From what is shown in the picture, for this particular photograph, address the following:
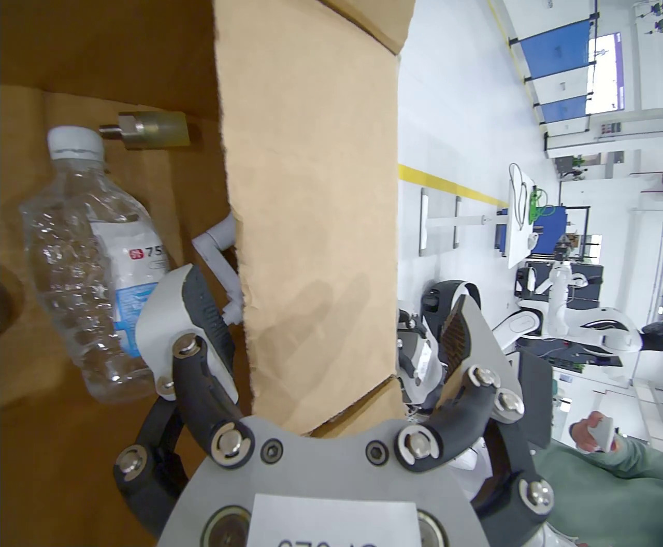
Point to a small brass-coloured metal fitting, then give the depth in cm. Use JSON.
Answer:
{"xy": [150, 129], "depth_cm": 17.8}

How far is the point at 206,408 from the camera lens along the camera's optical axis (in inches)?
2.72

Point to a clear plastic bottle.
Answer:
[88, 280]

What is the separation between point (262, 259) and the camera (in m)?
0.109

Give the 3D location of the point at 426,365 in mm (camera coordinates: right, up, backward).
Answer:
(103, -86, -244)

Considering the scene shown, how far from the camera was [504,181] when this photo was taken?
3.499 meters

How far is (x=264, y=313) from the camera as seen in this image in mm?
112

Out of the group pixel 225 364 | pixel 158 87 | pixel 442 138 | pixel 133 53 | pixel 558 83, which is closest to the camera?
pixel 225 364

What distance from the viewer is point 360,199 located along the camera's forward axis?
147 mm

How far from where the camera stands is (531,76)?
4.258 metres

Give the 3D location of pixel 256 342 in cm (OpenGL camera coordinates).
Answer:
(-2.9, -2.8, -11.1)

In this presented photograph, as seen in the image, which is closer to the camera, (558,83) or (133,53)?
(133,53)

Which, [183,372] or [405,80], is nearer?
[183,372]

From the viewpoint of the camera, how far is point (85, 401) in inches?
6.98

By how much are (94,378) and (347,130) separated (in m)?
0.219

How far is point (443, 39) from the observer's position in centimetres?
190.6

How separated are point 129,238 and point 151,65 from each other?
0.339ft

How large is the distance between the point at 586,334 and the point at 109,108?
6.838 ft

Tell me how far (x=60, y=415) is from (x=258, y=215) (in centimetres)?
21.6
